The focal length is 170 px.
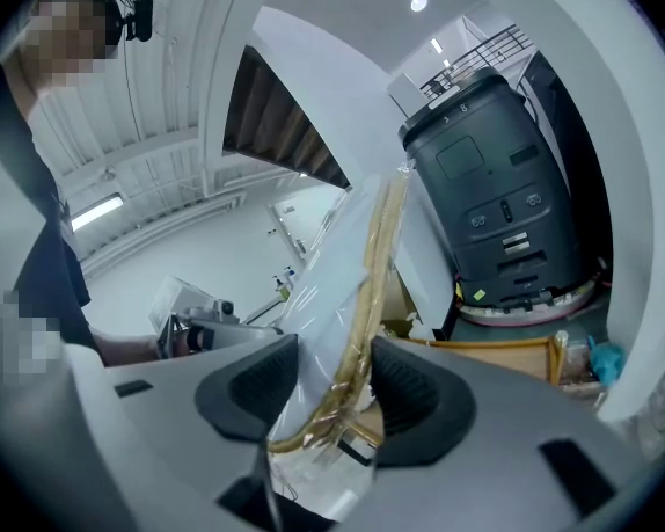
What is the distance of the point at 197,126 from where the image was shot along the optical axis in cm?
115.1

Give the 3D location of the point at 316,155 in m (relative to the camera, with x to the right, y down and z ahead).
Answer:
(-0.213, -1.404, 1.994)

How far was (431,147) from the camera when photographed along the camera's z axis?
0.52 meters

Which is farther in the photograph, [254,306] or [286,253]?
[286,253]

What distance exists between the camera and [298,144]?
1827mm

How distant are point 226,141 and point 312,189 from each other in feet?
7.16

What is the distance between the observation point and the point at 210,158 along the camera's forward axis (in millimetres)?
1489

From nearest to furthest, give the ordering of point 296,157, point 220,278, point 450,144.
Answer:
point 450,144
point 296,157
point 220,278

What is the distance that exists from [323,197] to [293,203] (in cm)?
72.9

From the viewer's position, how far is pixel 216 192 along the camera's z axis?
2058mm

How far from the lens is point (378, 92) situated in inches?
41.11

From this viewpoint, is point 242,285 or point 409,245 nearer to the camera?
point 409,245

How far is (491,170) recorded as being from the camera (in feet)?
1.37

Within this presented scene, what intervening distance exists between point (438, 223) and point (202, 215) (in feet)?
9.96

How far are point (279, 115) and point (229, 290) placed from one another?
2.38 meters

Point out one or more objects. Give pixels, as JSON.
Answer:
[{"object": "slippers", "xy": [364, 278]}]

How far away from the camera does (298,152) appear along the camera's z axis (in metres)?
1.90

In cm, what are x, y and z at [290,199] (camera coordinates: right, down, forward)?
(-85.1, -130.4, 329.5)
